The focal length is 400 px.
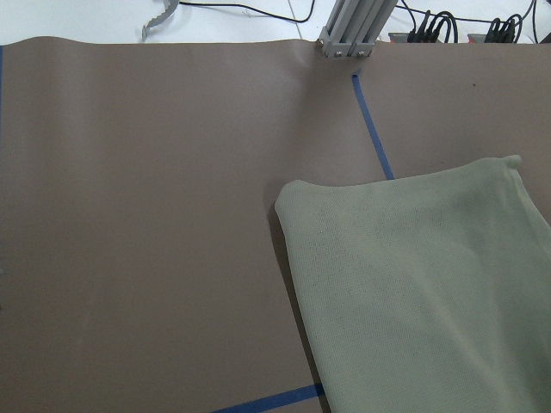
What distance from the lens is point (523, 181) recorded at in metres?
0.503

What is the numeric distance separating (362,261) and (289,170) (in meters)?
0.121

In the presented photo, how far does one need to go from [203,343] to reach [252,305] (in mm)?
54

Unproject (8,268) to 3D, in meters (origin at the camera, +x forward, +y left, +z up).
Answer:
(0.330, 0.221, -0.049)

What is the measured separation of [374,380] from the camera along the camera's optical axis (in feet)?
1.160

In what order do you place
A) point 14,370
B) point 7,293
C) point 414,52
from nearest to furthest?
point 14,370 → point 7,293 → point 414,52

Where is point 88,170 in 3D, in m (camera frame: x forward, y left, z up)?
(0.380, 0.178, 0.036)

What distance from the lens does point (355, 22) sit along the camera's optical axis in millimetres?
470

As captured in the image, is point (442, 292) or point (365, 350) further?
point (442, 292)

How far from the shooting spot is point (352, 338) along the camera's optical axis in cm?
36.6

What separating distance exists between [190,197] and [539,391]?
389mm

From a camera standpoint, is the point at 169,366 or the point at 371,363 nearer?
the point at 169,366

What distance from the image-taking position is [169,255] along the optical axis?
1.194 ft

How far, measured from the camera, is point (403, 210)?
0.443m

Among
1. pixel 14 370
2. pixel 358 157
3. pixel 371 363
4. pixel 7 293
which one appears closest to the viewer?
pixel 14 370

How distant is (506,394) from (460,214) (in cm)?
18.8

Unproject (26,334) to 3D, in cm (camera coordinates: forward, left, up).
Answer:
(31.3, 19.6, -9.9)

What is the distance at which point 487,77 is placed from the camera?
57.2 cm

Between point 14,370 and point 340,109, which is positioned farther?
point 340,109

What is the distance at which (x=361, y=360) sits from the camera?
0.358 meters

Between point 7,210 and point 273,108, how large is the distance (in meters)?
0.282

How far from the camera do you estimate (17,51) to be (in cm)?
41.6

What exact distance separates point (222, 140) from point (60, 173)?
159mm
